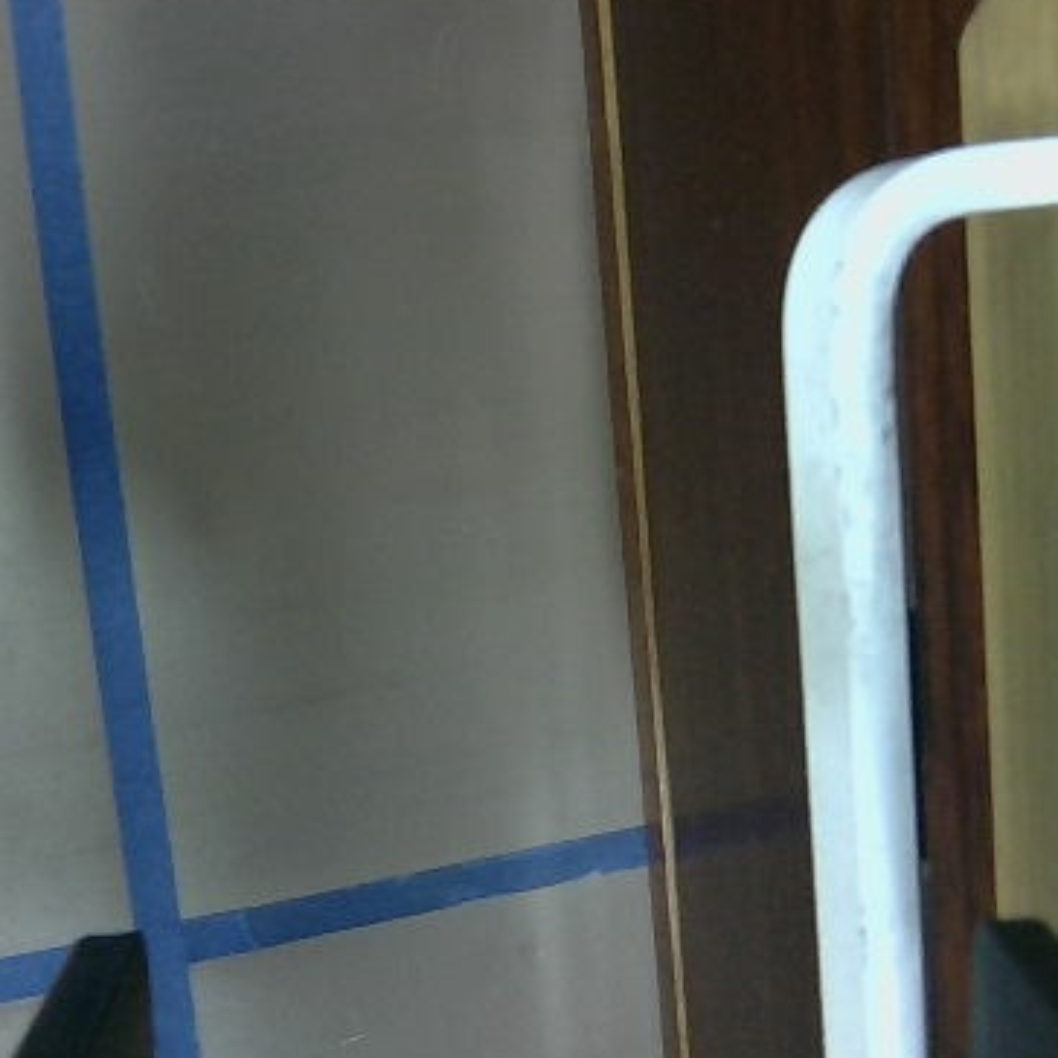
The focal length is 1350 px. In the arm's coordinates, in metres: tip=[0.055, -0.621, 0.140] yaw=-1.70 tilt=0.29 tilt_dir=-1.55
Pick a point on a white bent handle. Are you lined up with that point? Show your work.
White bent handle: at (867, 228)
Going straight down, the gripper lands at: (323, 687)
Offset right in the image ≈ 0.033 m
Offset up in the image ≈ 0.084 m
Image right, in the arm's axes = (cos(yaw), sin(yaw)) = (cos(-1.70), sin(-1.70)) = (-0.129, -0.992)
Image up, in the arm's axes = (-sin(yaw), cos(yaw)) = (0.992, -0.129)
Move = offset right · image right + offset up · image up = 0.033 · (-0.129, -0.992) + 0.084 · (0.992, -0.129) = (0.079, -0.044) m
New position = tip + move = (0.055, -0.621) + (0.079, -0.044) = (0.134, -0.665) m
Distance to move = √(0.079² + (-0.044)²) = 0.090 m
Lined up (within 0.02 m)? 0.090 ≥ 0.02, so no
